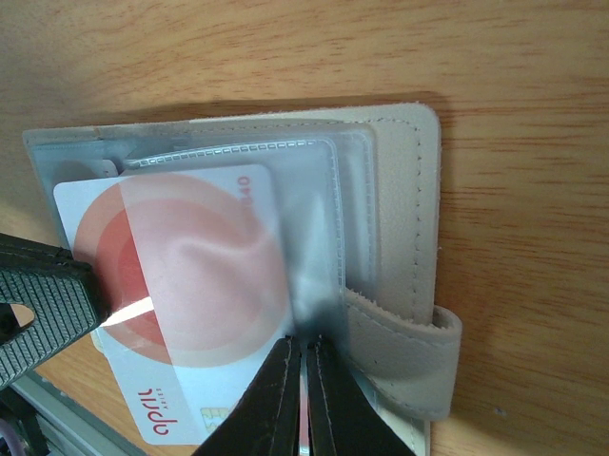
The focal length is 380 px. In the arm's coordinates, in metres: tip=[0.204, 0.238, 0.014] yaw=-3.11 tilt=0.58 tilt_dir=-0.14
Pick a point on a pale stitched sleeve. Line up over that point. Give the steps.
Pale stitched sleeve: at (400, 189)
Spot straight below the gripper: (304, 357)
Error right in the image ≈ 0.019 m
Error up in the image ≈ 0.046 m
Image right, in the arm's axes = (cos(yaw), sin(yaw)) = (cos(-3.11), sin(-3.11)) = (-1.000, -0.032)
Image up, in the arm's axes = (-sin(yaw), cos(yaw)) = (0.032, -1.000)
Move = error right × image right + error up × image up = 0.019 × (-1.000, -0.032) + 0.046 × (0.032, -1.000) = (-0.018, -0.047) m
Target = tip + move = (0.204, 0.238) + (-0.018, -0.047) = (0.186, 0.191) m
Distance to move = √((-0.018)² + (-0.047)²) = 0.050 m
Lined up before the move (within 0.02 m)? 0.050 ≥ 0.02, so no
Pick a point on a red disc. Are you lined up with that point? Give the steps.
Red disc: at (181, 275)
Spot straight below the gripper: (304, 357)
Error right in the image ≈ -0.028 m
Error up in the image ≈ 0.021 m
Image right, in the arm's axes = (cos(yaw), sin(yaw)) = (cos(-3.11), sin(-3.11)) = (-1.000, -0.032)
Image up, in the arm's axes = (-sin(yaw), cos(yaw)) = (0.032, -1.000)
Move = error right × image right + error up × image up = -0.028 × (-1.000, -0.032) + 0.021 × (0.032, -1.000) = (0.029, -0.020) m
Target = tip + move = (0.204, 0.238) + (0.029, -0.020) = (0.233, 0.218) m
Distance to move = √(0.029² + (-0.020)²) = 0.035 m
Lined up (within 0.02 m)? 0.035 ≥ 0.02, so no
